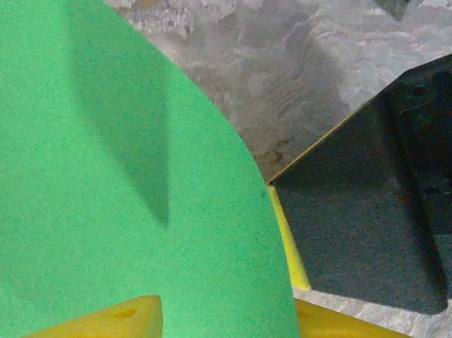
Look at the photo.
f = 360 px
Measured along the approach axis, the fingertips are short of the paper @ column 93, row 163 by 32 millimetres.
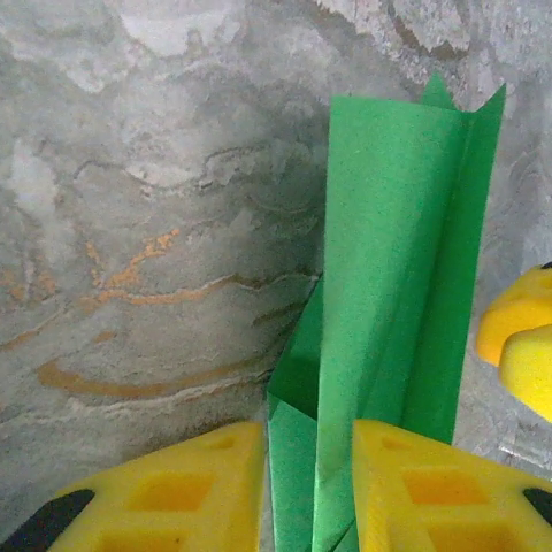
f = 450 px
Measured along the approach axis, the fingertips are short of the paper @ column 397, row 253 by 18 millimetres.
